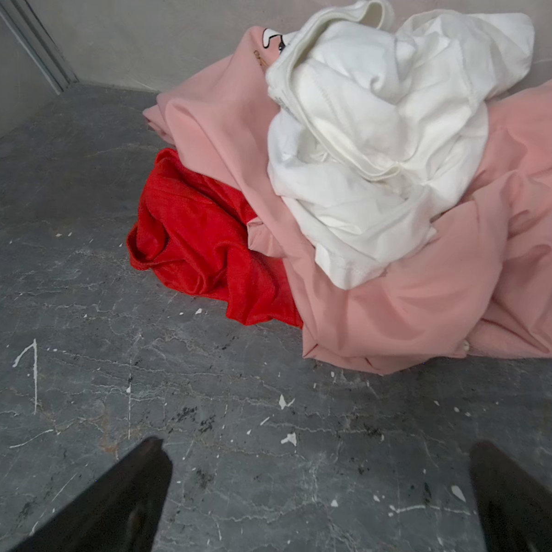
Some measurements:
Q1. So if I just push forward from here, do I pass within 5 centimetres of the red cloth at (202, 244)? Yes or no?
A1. No.

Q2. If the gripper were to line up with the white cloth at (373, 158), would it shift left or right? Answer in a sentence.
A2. The side of the gripper that the white cloth at (373, 158) is on is the right.

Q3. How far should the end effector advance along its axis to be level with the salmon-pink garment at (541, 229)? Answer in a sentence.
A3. Along where the gripper points, the separation between its tips and the salmon-pink garment at (541, 229) is 12.1 centimetres.

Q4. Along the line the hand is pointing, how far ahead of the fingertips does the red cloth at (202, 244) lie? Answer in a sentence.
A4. The along-axis distance from the fingertips to the red cloth at (202, 244) works out to 18.7 centimetres.

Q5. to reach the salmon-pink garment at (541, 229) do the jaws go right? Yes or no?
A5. Yes.

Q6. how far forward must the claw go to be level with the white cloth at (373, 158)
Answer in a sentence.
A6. The axial distance from the jaws to the white cloth at (373, 158) is 17.8 centimetres.

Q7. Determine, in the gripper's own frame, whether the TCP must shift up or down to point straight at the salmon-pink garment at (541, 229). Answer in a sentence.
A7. For pointing at the salmon-pink garment at (541, 229), the required vertical shift in the gripper's own frame is up.

